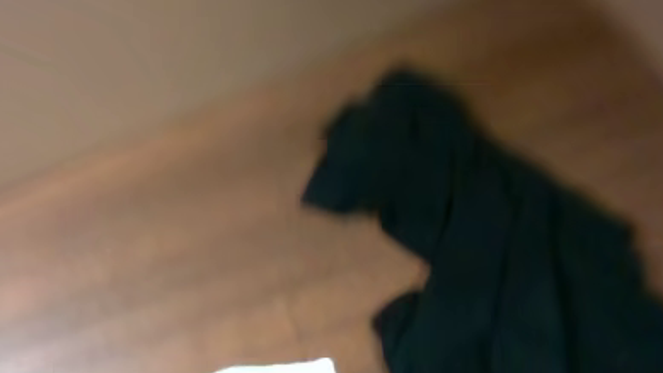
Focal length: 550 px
For this image, determine the depth of the surface at x=351, y=314. -> 57.7 centimetres or so.
please estimate depth for the surface at x=331, y=338 -> It's roughly 56.7 centimetres from the lens.
Next, the distance between the surface at x=111, y=208 and the surface at x=294, y=103. -> roughly 27.1 centimetres
Please report the distance between the lens and the surface at x=294, y=103. -> I'd estimate 72.6 centimetres.
